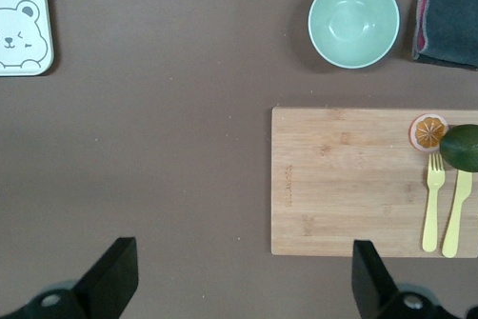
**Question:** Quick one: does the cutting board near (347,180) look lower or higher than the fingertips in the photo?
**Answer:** higher

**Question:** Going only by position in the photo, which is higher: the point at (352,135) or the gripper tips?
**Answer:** the point at (352,135)

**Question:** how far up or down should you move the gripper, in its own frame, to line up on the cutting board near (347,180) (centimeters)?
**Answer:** down: 8.7 cm

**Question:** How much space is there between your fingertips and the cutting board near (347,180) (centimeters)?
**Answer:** 42.2 cm

